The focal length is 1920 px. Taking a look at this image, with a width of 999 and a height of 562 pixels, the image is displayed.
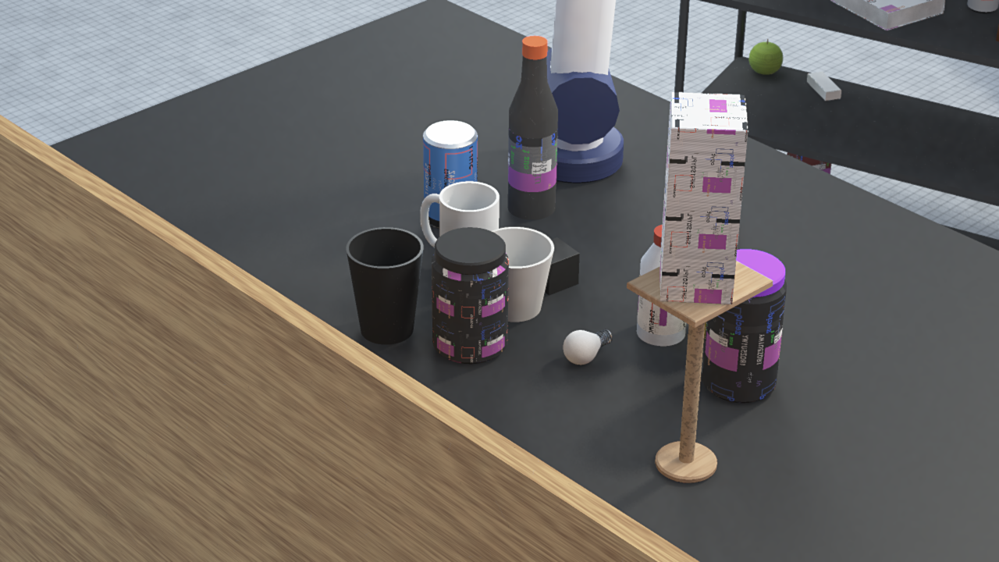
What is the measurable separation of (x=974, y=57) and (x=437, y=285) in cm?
149.6

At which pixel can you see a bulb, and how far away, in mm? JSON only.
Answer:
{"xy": [584, 345], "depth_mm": 2105}

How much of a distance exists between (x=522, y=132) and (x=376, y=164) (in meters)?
0.261

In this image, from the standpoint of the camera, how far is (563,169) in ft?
8.050

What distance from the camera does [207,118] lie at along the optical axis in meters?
2.606

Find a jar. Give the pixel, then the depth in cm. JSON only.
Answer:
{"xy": [747, 338], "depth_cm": 201.8}

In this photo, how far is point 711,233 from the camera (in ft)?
5.845

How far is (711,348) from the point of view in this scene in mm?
2052

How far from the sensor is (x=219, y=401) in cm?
162.3

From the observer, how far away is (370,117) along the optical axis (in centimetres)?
261.2

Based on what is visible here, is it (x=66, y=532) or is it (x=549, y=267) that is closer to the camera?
(x=66, y=532)

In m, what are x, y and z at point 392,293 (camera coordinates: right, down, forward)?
(-0.118, 0.014, 2.112)

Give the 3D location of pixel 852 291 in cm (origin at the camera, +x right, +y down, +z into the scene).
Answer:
(41.6, 1.2, 225.9)

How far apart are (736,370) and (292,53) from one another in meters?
1.011

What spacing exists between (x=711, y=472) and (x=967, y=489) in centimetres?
26.0

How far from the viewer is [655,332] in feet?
7.063

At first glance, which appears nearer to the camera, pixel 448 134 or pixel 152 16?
pixel 448 134

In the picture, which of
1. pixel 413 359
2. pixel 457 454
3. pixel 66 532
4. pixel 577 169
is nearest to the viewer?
pixel 457 454

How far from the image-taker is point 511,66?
2745mm
